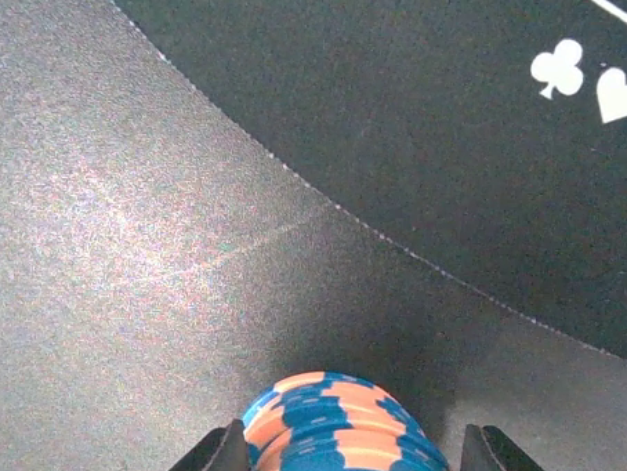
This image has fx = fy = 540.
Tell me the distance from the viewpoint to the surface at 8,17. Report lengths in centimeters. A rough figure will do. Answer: Approx. 10 cm
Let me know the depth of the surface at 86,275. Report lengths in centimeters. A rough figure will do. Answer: Approx. 11 cm
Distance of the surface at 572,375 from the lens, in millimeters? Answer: Approx. 101 mm
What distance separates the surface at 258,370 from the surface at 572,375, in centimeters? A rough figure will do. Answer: Approx. 6 cm
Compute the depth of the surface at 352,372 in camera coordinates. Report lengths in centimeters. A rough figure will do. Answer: Approx. 11 cm
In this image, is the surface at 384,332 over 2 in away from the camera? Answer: Yep
